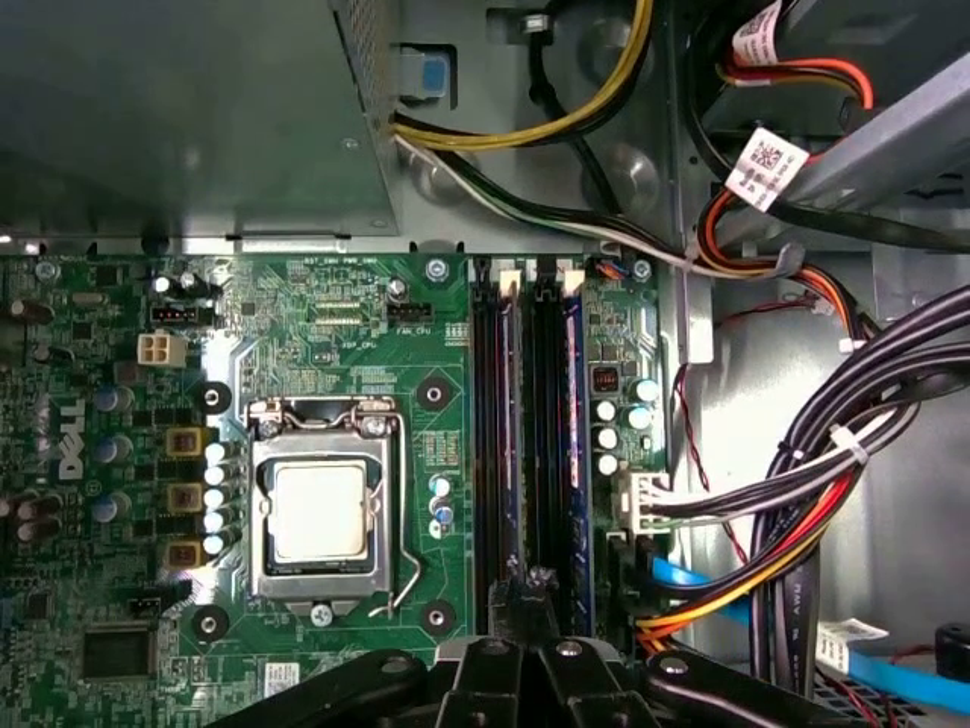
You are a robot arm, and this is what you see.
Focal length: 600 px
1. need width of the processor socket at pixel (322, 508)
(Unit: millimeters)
Roughly 47 mm
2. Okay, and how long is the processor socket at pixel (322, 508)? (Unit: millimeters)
Roughly 66 mm
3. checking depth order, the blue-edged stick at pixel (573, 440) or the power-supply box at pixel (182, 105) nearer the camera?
The power-supply box
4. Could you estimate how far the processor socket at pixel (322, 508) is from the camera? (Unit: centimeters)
Roughly 19.7 cm
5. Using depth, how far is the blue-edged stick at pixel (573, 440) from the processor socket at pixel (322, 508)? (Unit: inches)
Roughly 3.3 in
